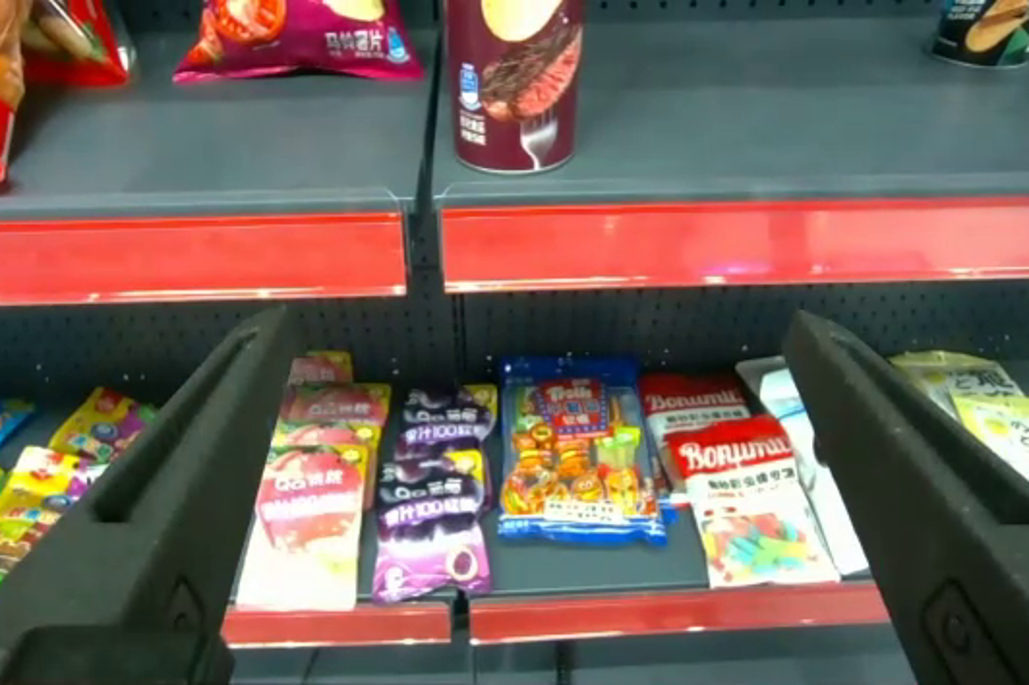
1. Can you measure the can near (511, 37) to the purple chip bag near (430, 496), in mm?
Best guess: 466 millimetres.
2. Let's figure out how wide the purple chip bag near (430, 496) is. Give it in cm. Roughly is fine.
About 10 centimetres.
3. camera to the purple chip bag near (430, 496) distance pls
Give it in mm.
The purple chip bag near (430, 496) sits about 637 millimetres away.
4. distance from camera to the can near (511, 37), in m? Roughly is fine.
It's about 0.27 metres away.
